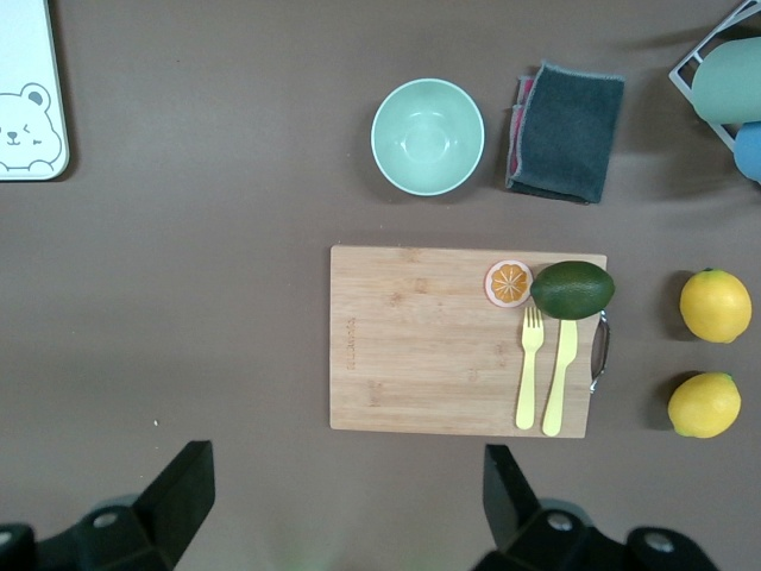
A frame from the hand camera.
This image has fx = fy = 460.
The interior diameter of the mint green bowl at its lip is 10.7 centimeters.
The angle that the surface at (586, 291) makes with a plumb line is 82°.
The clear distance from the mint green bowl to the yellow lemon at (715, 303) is 28.4 centimeters.
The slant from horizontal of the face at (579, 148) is 9°.
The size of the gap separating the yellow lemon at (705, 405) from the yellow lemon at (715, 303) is 4.4 centimeters.
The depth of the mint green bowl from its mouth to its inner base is 3.9 centimeters.
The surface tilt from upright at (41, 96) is 89°.
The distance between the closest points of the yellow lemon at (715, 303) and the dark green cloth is 14.2 centimeters.
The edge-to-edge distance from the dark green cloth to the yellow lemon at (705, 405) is 24.2 centimeters.
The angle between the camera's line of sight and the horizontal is 79°.
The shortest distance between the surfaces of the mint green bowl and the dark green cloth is 4.0 centimeters.
